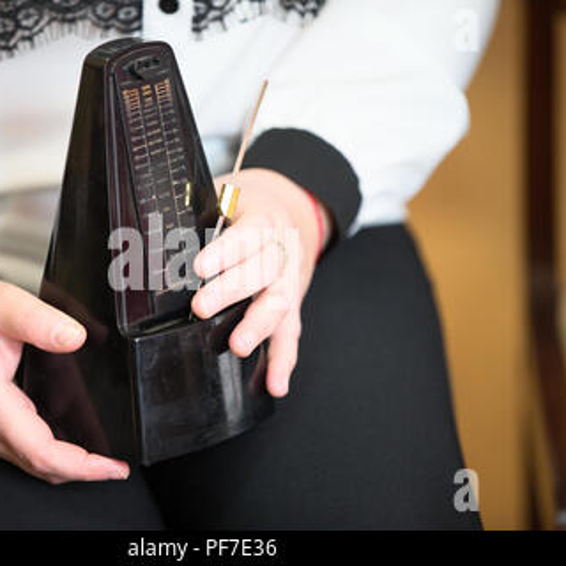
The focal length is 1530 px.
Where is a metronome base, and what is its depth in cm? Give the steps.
Location: (152, 390)
Edges: (32, 398), (264, 381)
Size in pixels = sqrt((264 - 32)^2 + (398 - 381)^2) = 233 px
Physical size ≈ 11.8 cm
Depth = focal length * physical size / size in pixels = 1530 * 11.8 / 233 = 77.5 cm
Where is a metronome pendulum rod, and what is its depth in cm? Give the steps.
Location: (230, 186)
Edges: (190, 319), (264, 80)
Size in pixels = sqrt((264 - 190)^2 + (319 - 80)^2) = 250 px
Physical size ≈ 12.5 cm
Depth = focal length * physical size / size in pixels = 1530 * 12.5 / 250 = 76.5 cm
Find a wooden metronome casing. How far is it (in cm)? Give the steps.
Location: (138, 329)
Edges: (121, 39), (149, 464)
Size in pixels = sqrt((149 - 121)^2 + (464 - 39)^2) = 426 px
Physical size ≈ 21.2 cm
Depth = focal length * physical size / size in pixels = 1530 * 21.2 / 426 = 76.1 cm
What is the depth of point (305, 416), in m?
0.872
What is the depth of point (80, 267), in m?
0.769
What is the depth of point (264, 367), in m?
0.819
